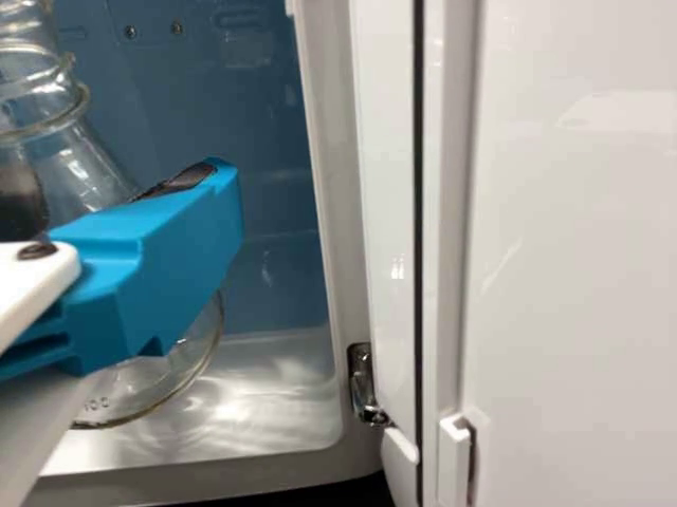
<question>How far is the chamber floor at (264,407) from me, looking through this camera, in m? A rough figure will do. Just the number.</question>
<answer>0.21</answer>
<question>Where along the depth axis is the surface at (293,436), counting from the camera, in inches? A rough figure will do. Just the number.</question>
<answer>8</answer>
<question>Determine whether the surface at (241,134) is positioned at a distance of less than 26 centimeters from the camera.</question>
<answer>No.</answer>
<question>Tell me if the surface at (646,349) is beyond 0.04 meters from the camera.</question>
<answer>Yes.</answer>
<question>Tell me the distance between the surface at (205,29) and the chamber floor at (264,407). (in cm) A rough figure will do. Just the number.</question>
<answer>24</answer>
